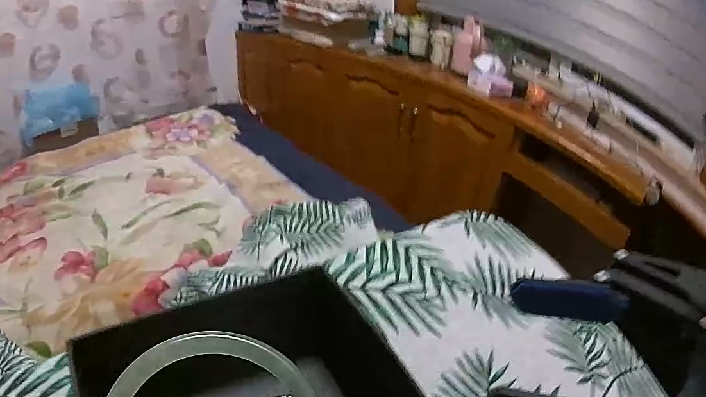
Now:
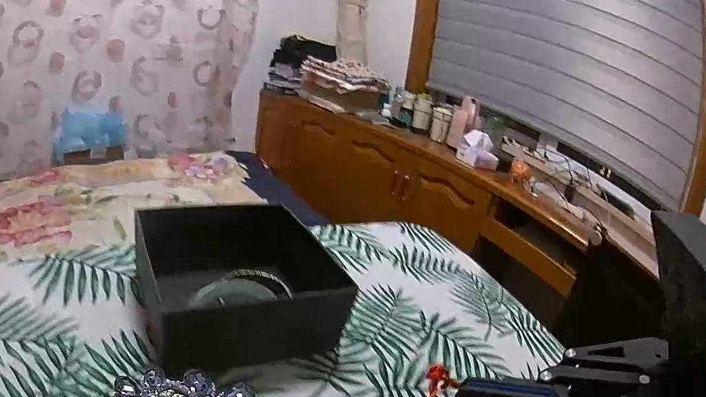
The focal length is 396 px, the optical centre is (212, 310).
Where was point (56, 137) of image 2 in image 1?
[22, 122]
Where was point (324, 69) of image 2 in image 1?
[304, 1]
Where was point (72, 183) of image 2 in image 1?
[42, 175]
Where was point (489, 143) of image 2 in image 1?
[501, 69]
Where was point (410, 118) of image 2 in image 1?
[406, 44]
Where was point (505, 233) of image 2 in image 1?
[531, 169]
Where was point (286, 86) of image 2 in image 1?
[263, 24]
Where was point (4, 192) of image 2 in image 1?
out of view
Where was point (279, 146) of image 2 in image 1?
[265, 88]
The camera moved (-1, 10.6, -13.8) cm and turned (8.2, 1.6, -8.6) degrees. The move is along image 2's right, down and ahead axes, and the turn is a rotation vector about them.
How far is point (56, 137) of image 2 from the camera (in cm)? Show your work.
Match in image 1: (22, 122)
Lens distortion: too large to triangulate
Depth ~ 181.1 cm
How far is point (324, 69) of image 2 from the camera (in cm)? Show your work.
Match in image 1: (304, 1)
Lens distortion: too large to triangulate
Depth ~ 156.0 cm
